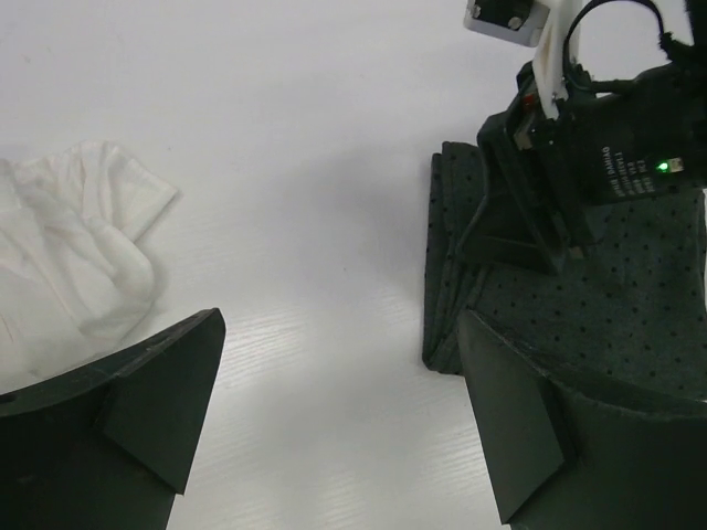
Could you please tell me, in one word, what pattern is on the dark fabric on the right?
Dots
For the log: distance between the dark skirt at (630,309) and the point at (66,255), in mm?
428 mm
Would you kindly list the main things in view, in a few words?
White cloth, dark cloth, robot arm, gripper fingers, table
How far into the scene is the point at (193,294), counting from the camera, in mm?
335 mm
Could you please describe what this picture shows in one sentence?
A black robot arm reaches over a folded dark cloth on a white table, with a crumpled white cloth on the left and the camera's own gripper fingers in the foreground.
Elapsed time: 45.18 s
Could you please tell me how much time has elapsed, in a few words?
45.18 seconds
Is the dark skirt at (630,309) farther from the camera than the point at (66,255), or is it the other way around?
The dark skirt
What's the distance to the point at (503,198) from the camera position, in mm?
250 mm
